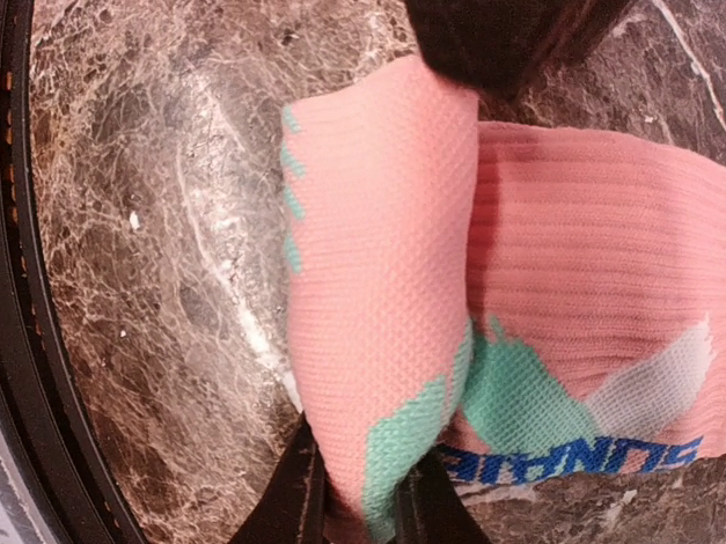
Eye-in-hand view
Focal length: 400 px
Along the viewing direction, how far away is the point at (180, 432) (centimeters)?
10.5 centimeters
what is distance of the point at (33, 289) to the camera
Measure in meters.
0.104 meters
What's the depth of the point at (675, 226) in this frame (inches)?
3.1 inches
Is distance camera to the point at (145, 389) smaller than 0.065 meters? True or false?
false
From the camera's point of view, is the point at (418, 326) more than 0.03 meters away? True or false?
true
